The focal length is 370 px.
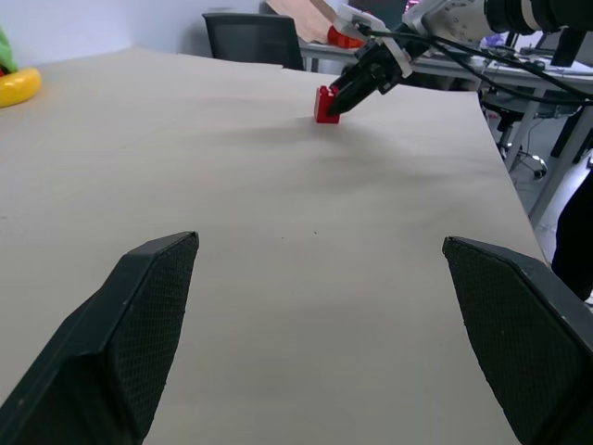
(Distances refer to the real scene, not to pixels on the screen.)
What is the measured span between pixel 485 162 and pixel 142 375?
45.0 centimetres

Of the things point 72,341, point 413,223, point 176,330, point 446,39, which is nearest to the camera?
point 72,341

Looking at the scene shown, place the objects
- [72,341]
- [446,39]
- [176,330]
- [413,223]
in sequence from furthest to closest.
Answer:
[446,39] > [413,223] > [176,330] > [72,341]

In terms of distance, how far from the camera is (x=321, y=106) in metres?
0.484

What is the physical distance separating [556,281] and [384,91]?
445mm

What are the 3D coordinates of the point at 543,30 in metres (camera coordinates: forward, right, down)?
(0.355, 0.244, -0.192)

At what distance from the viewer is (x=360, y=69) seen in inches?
18.08

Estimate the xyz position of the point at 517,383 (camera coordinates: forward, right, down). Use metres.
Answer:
(0.069, 0.042, 0.031)

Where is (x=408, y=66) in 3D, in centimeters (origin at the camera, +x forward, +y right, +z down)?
(44.3, 13.7, -19.3)

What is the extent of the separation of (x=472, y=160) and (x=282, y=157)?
22.5 centimetres

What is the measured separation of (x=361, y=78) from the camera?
460 mm

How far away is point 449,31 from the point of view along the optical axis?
41.4cm

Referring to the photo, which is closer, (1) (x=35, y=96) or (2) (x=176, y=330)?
(2) (x=176, y=330)

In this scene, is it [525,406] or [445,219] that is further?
[445,219]

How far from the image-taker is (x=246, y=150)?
40.7cm

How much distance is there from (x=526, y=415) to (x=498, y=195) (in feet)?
1.126

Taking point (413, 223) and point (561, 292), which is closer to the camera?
point (561, 292)

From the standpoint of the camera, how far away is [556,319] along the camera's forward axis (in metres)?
0.061

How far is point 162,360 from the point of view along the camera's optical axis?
7.4 cm

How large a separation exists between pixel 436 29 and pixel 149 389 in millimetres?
477

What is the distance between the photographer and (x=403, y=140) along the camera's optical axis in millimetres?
463

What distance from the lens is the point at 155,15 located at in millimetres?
885
